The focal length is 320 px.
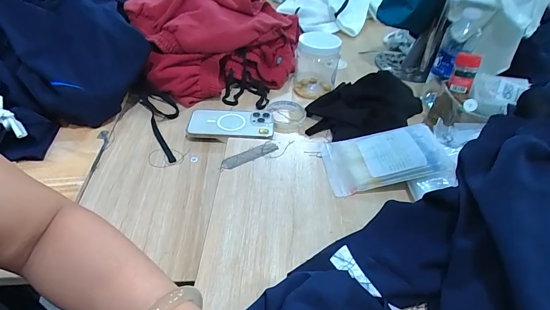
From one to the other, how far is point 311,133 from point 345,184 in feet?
0.62

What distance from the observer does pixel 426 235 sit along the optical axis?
14.27 inches

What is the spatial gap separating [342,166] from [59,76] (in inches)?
19.68

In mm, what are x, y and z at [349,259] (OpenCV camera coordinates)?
(86, 122, 376)

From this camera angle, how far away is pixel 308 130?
63.9cm

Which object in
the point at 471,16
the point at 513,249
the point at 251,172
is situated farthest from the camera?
the point at 471,16

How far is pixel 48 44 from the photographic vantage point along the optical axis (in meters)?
0.58

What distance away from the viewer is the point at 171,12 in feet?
2.26

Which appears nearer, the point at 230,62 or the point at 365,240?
the point at 365,240

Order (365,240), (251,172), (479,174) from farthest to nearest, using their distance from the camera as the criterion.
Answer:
(251,172) > (365,240) > (479,174)

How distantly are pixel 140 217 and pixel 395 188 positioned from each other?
0.38 m

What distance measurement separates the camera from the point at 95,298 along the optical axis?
0.851ft

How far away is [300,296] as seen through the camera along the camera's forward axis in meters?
0.32

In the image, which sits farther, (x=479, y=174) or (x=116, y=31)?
(x=116, y=31)

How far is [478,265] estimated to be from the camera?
0.31 m

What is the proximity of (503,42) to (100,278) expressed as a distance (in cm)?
81.4

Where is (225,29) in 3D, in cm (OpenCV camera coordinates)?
(-10.6, -26.9, 69.0)

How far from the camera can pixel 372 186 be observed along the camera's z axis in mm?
468

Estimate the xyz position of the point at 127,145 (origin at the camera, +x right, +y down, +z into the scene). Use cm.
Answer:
(-26.9, -1.8, 58.7)

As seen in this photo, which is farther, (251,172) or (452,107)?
(452,107)

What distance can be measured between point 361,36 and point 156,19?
634mm

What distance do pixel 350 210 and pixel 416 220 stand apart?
95 mm

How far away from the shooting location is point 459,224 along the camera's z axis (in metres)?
0.34
